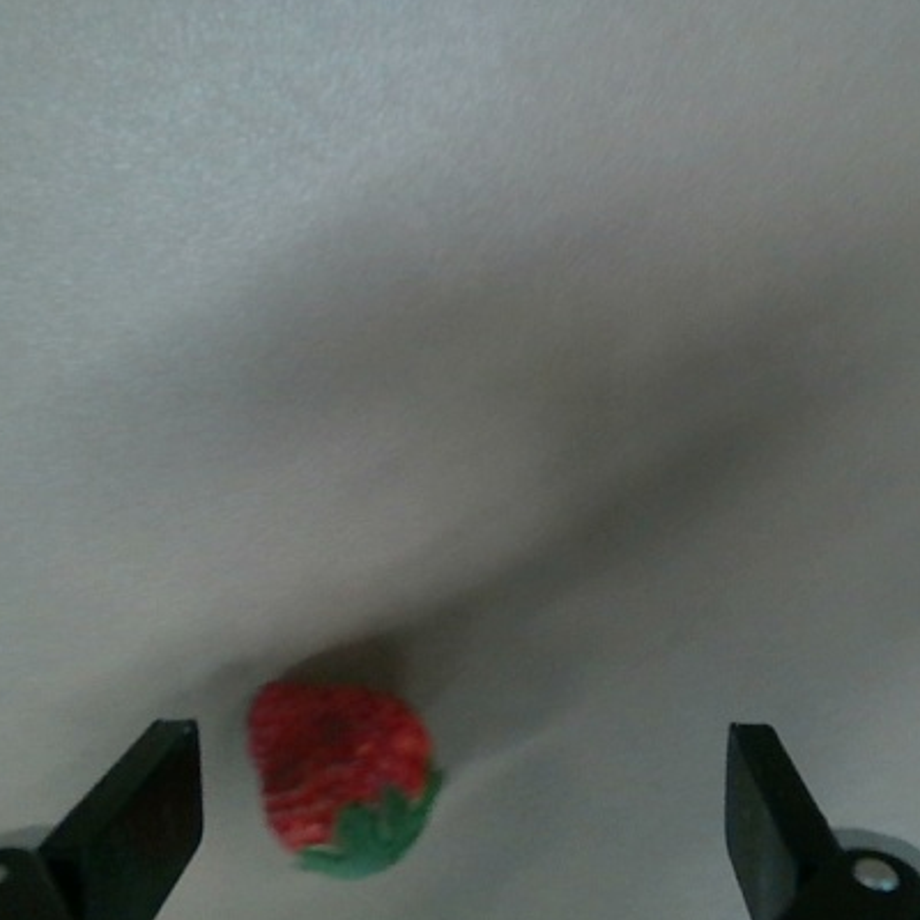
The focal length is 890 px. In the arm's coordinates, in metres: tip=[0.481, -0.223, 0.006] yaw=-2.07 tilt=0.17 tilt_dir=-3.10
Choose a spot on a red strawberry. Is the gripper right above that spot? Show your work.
Red strawberry: at (348, 780)
Spot straight below the gripper: (464, 703)
Gap right in the picture ≈ -0.020 m
Gap up in the picture ≈ 0.001 m
Picture right, in the arm's axes = (cos(yaw), sin(yaw)) = (cos(-2.07), sin(-2.07)) = (-0.479, -0.878)
Picture up, in the arm's axes = (-sin(yaw), cos(yaw)) = (0.878, -0.479)
Move = gap right × picture right + gap up × picture up = -0.020 × (-0.479, -0.878) + 0.001 × (0.878, -0.479) = (0.010, 0.017) m
Target = tip + move = (0.481, -0.223) + (0.010, 0.017) = (0.491, -0.206) m
Length of the move = √(0.010² + 0.017²) = 0.01972 m
Lined up (within 0.02 m)? 0.01972 < 0.02, so yes
